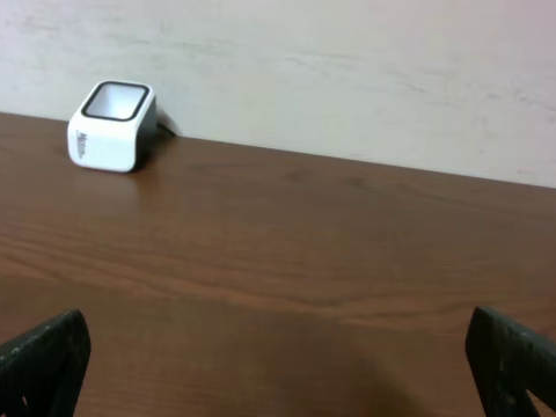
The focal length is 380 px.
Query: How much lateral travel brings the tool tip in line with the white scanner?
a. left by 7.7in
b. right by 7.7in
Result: a.
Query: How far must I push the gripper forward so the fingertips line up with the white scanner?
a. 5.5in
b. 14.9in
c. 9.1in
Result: b.
